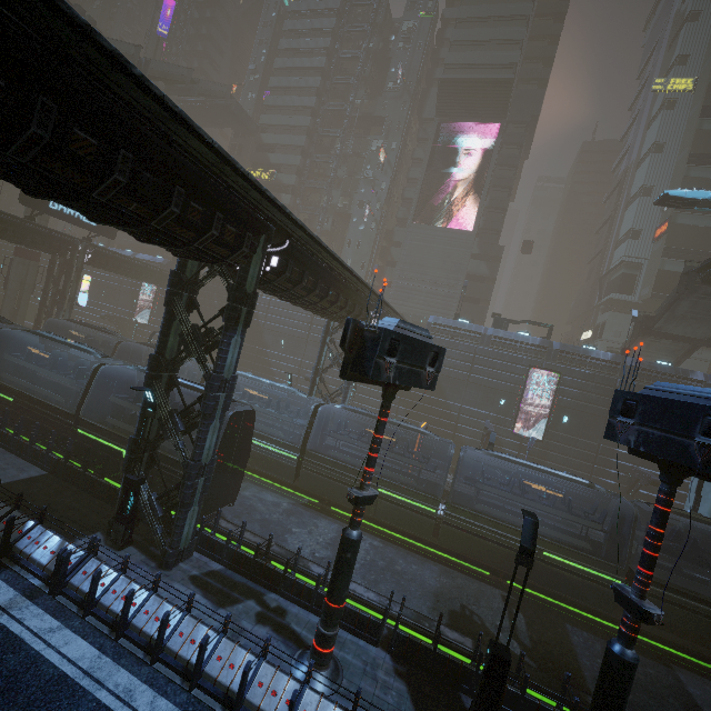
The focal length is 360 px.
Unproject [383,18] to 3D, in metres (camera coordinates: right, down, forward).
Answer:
(4.30, -51.22, 54.00)

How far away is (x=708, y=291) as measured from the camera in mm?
28641

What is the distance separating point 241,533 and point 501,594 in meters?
12.9

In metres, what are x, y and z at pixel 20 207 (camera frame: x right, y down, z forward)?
(-74.26, -32.88, 78.81)

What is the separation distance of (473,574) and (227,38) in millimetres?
90815

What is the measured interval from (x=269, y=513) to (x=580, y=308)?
65.5m

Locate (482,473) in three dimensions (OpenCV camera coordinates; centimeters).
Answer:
(693, 645, 1938)

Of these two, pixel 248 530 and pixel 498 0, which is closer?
pixel 248 530

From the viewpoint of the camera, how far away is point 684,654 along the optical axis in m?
15.8

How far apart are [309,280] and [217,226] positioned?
19.2 ft

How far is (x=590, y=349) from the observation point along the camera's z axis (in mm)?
32750

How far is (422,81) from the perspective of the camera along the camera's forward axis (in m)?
59.4

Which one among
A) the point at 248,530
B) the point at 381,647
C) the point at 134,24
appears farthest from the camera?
the point at 134,24

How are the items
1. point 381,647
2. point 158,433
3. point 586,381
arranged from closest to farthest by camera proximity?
point 381,647, point 158,433, point 586,381

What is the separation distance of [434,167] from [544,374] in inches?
2004

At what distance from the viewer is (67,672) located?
797 centimetres

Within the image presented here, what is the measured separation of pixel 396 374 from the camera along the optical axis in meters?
8.77

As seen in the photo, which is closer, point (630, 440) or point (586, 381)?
point (630, 440)

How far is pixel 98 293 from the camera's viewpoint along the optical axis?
51.3 m

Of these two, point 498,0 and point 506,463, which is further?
point 498,0

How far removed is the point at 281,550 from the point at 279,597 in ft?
10.5

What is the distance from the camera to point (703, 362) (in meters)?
44.9

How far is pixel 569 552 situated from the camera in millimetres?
16469
